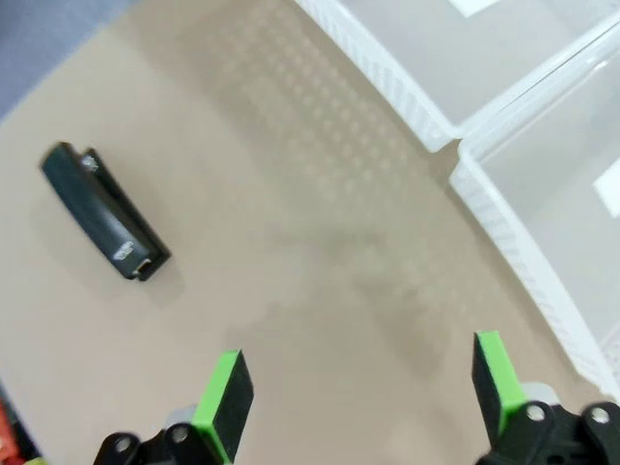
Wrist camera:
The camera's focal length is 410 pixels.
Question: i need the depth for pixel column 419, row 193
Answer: about 288 mm

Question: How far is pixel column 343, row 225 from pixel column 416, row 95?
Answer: about 108 mm

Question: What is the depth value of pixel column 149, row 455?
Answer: about 91 mm

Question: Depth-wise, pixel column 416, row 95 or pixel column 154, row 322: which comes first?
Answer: pixel column 416, row 95

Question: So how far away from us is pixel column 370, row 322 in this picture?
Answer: about 284 mm

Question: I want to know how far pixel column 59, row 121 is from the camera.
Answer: about 320 mm

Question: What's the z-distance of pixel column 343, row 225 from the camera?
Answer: about 291 mm

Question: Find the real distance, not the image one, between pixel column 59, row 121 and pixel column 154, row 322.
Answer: about 206 mm

